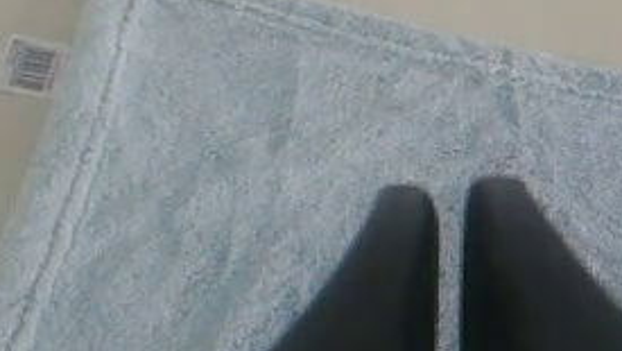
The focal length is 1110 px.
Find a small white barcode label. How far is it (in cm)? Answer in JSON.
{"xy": [32, 62], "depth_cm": 44.5}
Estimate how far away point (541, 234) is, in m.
0.10
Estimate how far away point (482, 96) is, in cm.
49.0
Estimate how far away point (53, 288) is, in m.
0.38
